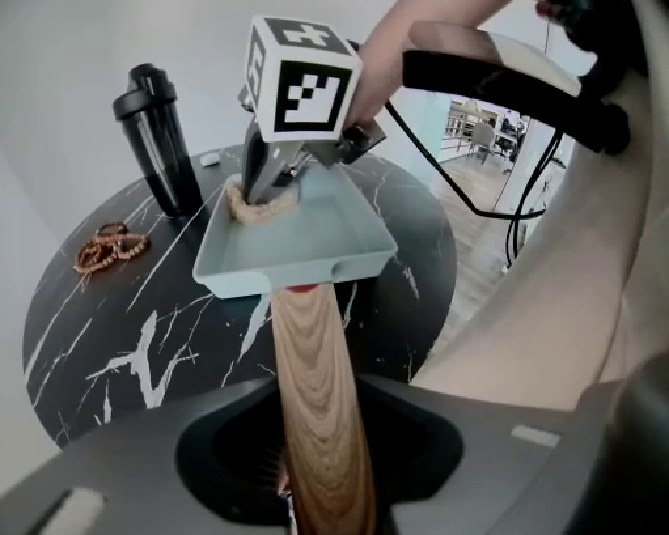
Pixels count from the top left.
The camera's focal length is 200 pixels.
<question>is the pan at (x=303, y=240) behind the spot at (x=144, y=390) depth-wise
Yes or no?</question>
<answer>Yes.</answer>
<question>Please report the distance between the lens and the black shaker bottle at (x=161, y=141).</question>
<answer>0.177 m.</answer>
<question>Which object has the greater depth, the spot at (x=283, y=191) or the spot at (x=469, y=164)?</question>
<answer>The spot at (x=469, y=164).</answer>
